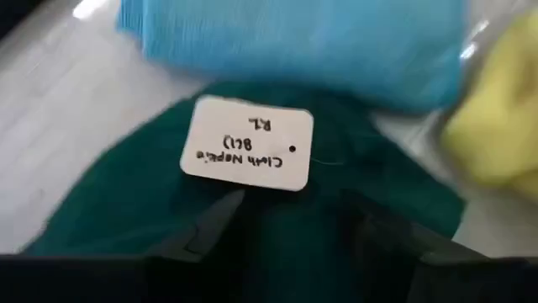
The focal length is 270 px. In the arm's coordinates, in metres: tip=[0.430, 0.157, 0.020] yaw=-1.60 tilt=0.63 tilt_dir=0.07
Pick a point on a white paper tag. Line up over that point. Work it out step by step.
White paper tag: pixel (246, 144)
Spot straight below the gripper: (296, 201)
Error right in the image: about -0.018 m
Error up in the image: about 0.018 m
Image right, in the arm's axes = (cos(yaw), sin(yaw)) = (cos(-1.60), sin(-1.60)) = (-0.029, -1.000)
Image up, in the arm's axes = (-sin(yaw), cos(yaw)) = (1.000, -0.029)
Move = error right * image right + error up * image up = -0.018 * (-0.029, -1.000) + 0.018 * (1.000, -0.029) = (0.019, 0.017) m
New position = tip + move = (0.430, 0.157) + (0.019, 0.017) = (0.449, 0.174) m
Length of the move = sqrt(0.019^2 + 0.017^2) = 0.025 m
Lined up before the move (within 0.02 m)? 0.025 >= 0.02, so no
